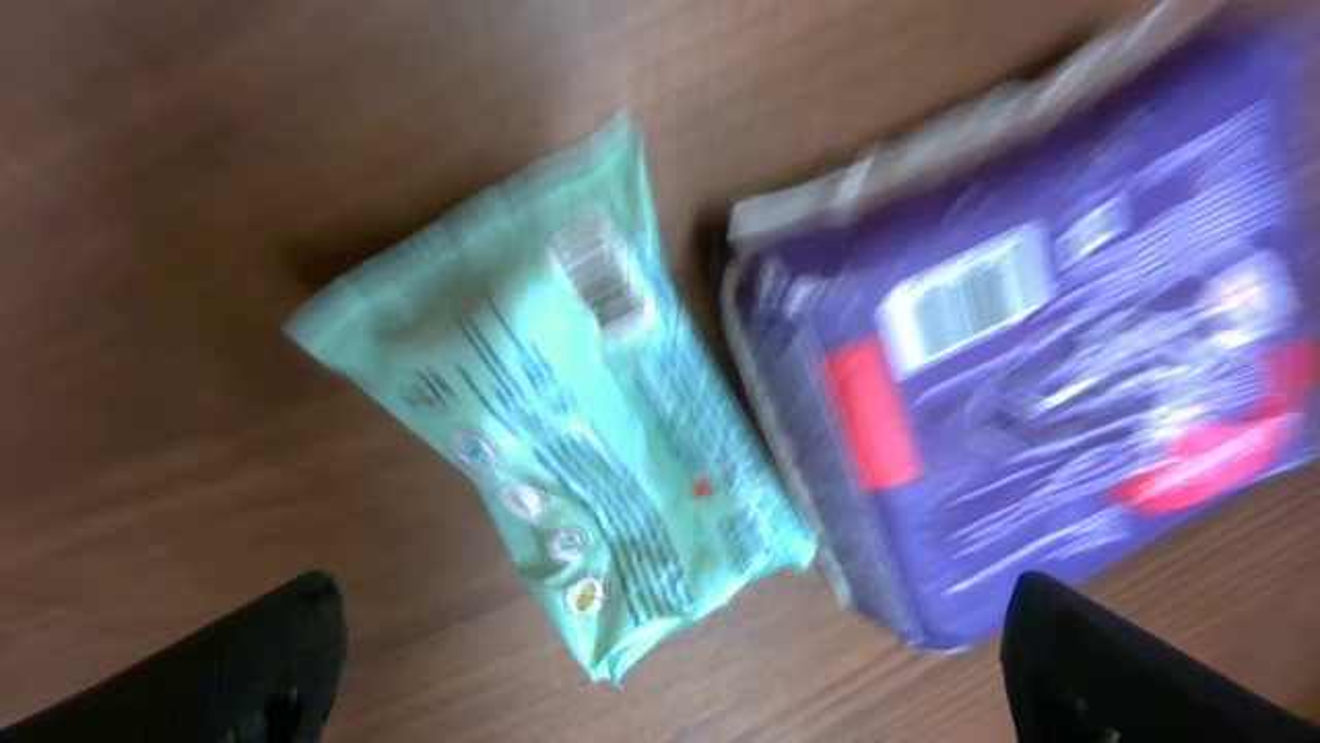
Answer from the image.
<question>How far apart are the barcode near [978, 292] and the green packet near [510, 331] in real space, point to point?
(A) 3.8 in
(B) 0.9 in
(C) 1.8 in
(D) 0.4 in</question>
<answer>(A) 3.8 in</answer>
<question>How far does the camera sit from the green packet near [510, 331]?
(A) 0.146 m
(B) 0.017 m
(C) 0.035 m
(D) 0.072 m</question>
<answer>(A) 0.146 m</answer>
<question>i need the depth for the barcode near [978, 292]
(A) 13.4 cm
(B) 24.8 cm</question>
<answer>(A) 13.4 cm</answer>
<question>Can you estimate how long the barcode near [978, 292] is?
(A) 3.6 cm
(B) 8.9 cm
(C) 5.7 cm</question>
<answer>(A) 3.6 cm</answer>
